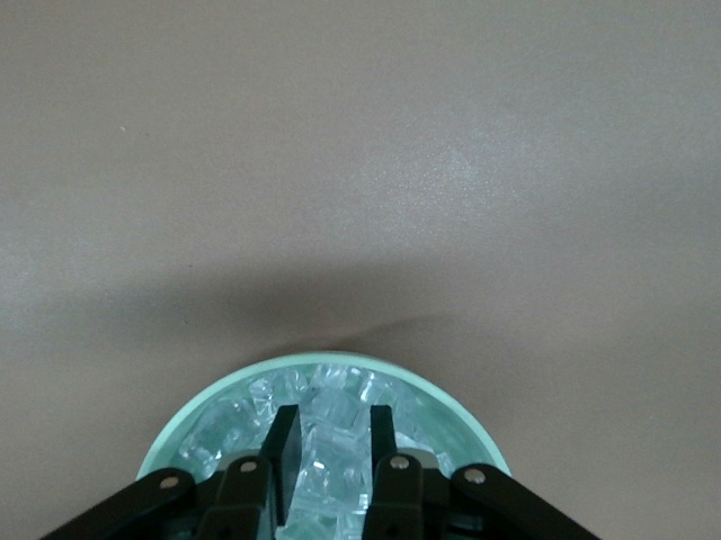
Query: Now find how far the surface at (x=617, y=357) is from the surface at (x=628, y=491). (in meters) Format: JSON
Result: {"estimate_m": 0.062}
Query: Now find how far the bowl located at (x=453, y=405) is from the surface at (x=154, y=295). (in meters) Format: JSON
Result: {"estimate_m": 0.135}
Query: Now find how far the surface at (x=630, y=468) is from the surface at (x=675, y=45). (in meters) Format: JSON
Result: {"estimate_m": 0.184}
Query: Now find how far the surface at (x=210, y=413) is from the surface at (x=71, y=144). (in meters) Format: JSON
Result: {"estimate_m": 0.131}
Query: How much greater is the camera distance to the surface at (x=617, y=357) than to the bowl located at (x=453, y=405) (meters)? Format: JSON
Result: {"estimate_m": 0.033}
